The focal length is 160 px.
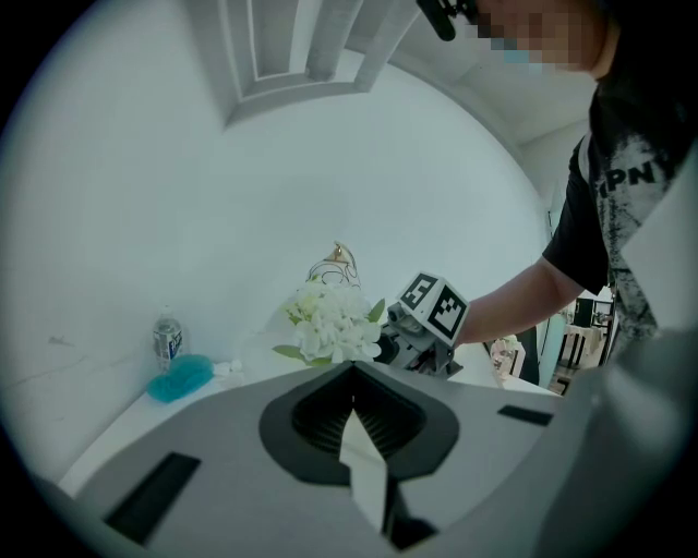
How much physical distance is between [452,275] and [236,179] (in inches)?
33.84

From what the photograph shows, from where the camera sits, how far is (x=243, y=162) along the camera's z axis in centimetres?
38.1

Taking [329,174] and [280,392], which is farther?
[329,174]

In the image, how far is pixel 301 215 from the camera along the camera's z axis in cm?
45.7

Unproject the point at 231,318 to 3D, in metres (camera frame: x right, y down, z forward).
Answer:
(-0.359, 0.120, 0.429)

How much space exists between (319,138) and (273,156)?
152mm

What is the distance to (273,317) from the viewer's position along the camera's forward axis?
466 millimetres

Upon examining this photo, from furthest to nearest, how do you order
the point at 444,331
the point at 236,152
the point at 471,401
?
the point at 236,152 → the point at 444,331 → the point at 471,401

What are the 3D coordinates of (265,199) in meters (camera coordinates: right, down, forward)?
(-0.247, -0.232, 0.422)

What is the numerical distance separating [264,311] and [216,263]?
0.681ft

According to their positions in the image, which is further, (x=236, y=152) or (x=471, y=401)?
(x=236, y=152)

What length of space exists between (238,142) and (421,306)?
0.66m

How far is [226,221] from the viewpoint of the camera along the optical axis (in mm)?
406

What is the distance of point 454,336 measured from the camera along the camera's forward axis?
190 mm

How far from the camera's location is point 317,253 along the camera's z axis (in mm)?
489

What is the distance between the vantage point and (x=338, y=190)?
0.46 metres

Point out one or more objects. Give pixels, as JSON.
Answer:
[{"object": "flowers", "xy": [331, 323]}]

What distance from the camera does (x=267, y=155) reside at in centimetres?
39.5
